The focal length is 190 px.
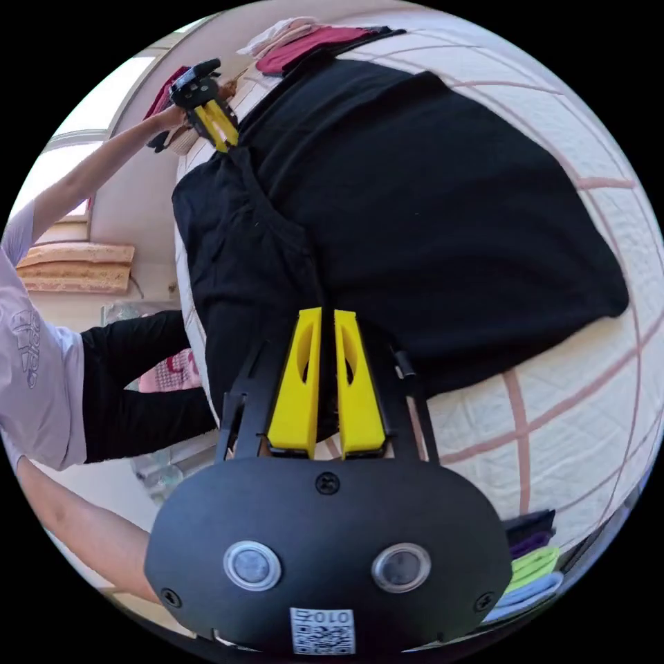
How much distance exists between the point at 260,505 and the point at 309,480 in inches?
0.64

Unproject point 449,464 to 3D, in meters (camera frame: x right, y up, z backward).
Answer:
(0.109, -0.115, -0.136)

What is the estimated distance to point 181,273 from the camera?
0.354 metres

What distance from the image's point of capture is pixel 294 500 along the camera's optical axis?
4.2cm

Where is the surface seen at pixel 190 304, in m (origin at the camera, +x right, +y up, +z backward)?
(-0.298, 0.073, -0.337)

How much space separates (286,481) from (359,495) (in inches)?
0.83

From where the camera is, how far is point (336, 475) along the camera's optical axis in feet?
0.156

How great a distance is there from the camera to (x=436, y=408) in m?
0.141

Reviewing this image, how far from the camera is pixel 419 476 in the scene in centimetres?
4.6

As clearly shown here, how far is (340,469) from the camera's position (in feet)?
0.160

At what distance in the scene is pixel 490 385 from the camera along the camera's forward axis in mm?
118

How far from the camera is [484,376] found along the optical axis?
0.117 m

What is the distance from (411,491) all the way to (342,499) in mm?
20

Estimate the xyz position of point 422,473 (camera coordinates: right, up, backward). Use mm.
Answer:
(27, -41, -47)

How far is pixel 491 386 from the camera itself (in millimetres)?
118
